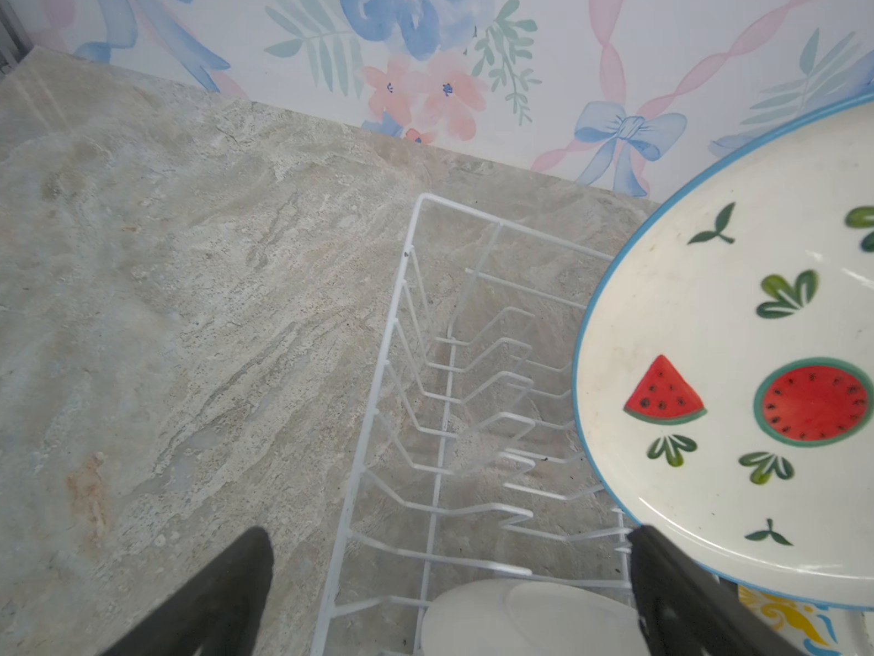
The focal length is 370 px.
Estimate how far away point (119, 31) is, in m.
0.39
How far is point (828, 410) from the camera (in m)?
0.16
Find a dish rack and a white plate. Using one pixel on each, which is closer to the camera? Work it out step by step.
Dish rack: pixel (477, 496), depth ~ 28.9 cm
White plate: pixel (786, 505), depth ~ 17.6 cm
Comparison: 17.6 < 28.9
Answer: white plate
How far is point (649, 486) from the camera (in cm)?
18.8
